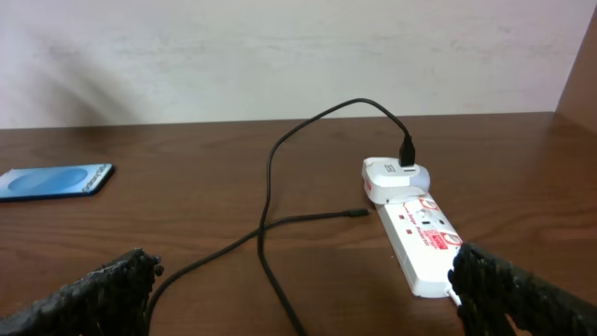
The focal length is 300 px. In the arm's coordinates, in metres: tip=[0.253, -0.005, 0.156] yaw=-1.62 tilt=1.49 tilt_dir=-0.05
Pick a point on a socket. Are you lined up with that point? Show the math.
Socket: at (424, 237)
Going straight down, the gripper lands: below the image
Offset right in the image ~ 0.121 m
Offset up in the image ~ 0.159 m
Image right, in the arm's axes = (cos(yaw), sin(yaw)) = (cos(-1.62), sin(-1.62)) = (-0.049, -0.999)
Image up, in the arm's axes = (-sin(yaw), cos(yaw)) = (0.999, -0.049)
Move = offset right * image right + offset up * image up = 0.121 * (-0.049, -0.999) + 0.159 * (0.999, -0.049) = (0.153, -0.129) m
New position = tip + move = (0.253, -0.005) + (0.153, -0.129) = (0.406, -0.134) m
Distance to move = sqrt(0.153**2 + (-0.129)**2) = 0.200 m
Lined up (within 0.02 m)? 0.200 >= 0.02, so no
